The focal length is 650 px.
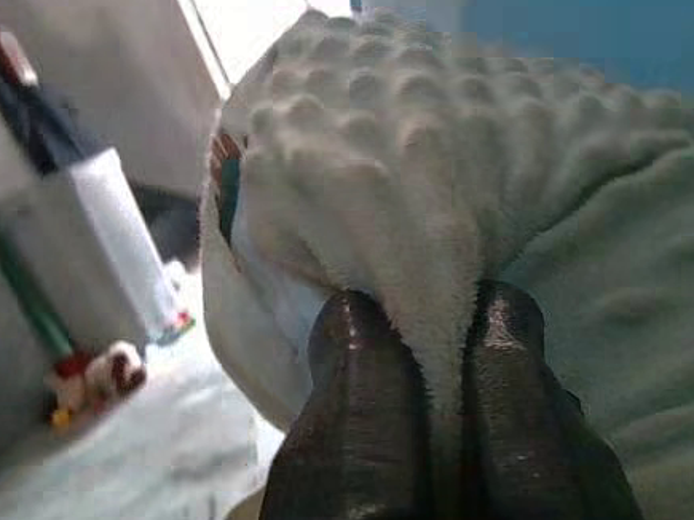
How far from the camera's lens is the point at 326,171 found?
10.2cm

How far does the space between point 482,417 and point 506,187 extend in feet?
0.202

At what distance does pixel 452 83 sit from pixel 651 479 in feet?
0.289

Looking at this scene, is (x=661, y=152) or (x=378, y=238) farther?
(x=661, y=152)

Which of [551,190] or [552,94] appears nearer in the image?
[551,190]

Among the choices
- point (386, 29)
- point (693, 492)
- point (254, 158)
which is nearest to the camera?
point (693, 492)

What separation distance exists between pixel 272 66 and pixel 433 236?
8.7cm

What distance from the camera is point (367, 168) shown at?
3.84 inches

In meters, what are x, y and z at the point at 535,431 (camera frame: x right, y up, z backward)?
(0.018, -0.017, -0.062)

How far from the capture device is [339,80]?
13.8 cm

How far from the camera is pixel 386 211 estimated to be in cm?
9.1

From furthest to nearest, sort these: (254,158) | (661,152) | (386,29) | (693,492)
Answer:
1. (386,29)
2. (661,152)
3. (254,158)
4. (693,492)

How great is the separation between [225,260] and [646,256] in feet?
0.270

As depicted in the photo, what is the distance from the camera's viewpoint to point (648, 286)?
0.111 meters

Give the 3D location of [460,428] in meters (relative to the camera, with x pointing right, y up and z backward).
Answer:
(0.012, -0.018, -0.068)

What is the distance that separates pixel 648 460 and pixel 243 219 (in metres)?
0.078

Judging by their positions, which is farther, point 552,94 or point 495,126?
point 552,94

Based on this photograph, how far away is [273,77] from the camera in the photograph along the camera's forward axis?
14.7cm

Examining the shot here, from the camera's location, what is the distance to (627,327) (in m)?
0.106

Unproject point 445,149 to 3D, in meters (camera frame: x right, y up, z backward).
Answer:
(0.016, 0.018, -0.106)

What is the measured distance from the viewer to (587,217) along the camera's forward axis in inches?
4.72

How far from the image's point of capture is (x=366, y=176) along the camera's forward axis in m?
0.097

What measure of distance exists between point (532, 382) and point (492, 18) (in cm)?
36.6
